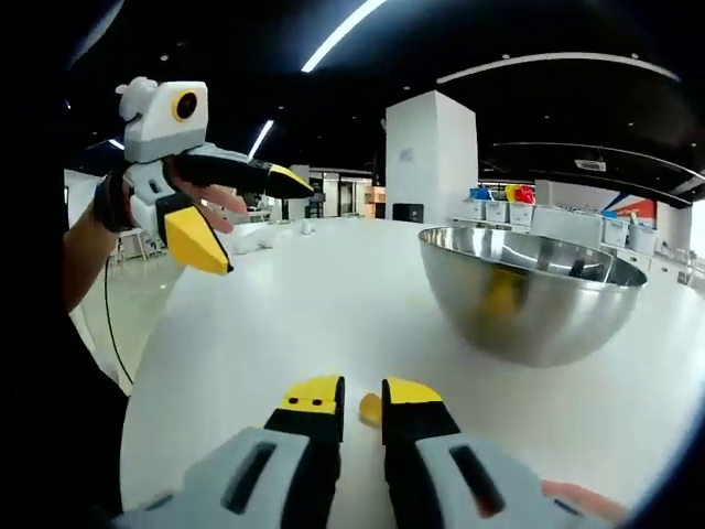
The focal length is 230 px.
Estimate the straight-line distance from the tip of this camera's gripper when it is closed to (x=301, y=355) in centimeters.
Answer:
7.3

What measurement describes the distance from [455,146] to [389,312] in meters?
3.204

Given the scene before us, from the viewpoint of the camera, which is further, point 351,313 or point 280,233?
point 280,233

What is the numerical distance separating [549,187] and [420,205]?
6.598m

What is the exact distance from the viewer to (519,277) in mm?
84

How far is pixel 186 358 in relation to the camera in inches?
5.49

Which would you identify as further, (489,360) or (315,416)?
(489,360)

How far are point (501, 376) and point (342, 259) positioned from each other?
0.383 meters

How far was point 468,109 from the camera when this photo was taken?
2.736m

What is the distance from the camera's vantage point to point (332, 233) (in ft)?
2.933

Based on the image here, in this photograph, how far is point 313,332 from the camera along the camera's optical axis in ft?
0.664

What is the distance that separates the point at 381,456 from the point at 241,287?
0.981 ft

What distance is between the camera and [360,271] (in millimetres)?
395

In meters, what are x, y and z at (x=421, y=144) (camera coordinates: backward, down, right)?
(-2.724, -1.606, 0.770)

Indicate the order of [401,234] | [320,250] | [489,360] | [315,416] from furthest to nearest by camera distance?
[401,234]
[320,250]
[489,360]
[315,416]

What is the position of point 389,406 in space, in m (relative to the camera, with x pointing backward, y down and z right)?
(-0.079, 0.055, 0.010)

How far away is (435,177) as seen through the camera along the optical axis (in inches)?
104.45

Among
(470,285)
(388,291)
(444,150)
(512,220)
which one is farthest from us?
(444,150)

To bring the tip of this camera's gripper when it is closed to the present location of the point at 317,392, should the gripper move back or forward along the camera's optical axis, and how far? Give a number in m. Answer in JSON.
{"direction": "back", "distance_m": 0.045}

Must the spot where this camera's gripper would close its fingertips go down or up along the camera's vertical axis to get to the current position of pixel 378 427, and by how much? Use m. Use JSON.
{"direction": "down", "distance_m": 0.032}

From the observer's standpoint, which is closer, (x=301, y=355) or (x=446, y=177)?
(x=301, y=355)

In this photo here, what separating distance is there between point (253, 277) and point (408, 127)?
10.790ft

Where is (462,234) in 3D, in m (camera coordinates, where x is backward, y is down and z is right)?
(-0.231, -0.034, 0.106)

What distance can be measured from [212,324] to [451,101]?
3592 mm

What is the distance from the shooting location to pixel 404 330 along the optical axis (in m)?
0.209

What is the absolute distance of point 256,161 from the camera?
0.614 feet

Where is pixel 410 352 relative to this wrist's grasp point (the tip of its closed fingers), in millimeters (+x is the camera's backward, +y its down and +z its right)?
(-47, 14, 26)
